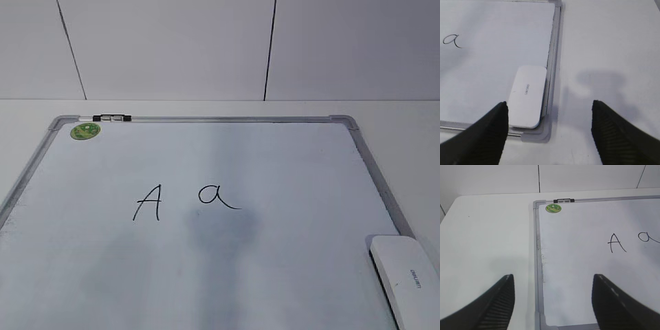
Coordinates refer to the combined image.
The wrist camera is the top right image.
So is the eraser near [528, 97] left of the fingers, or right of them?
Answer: left
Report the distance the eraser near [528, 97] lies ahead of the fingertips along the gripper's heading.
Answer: approx. 0.163 metres
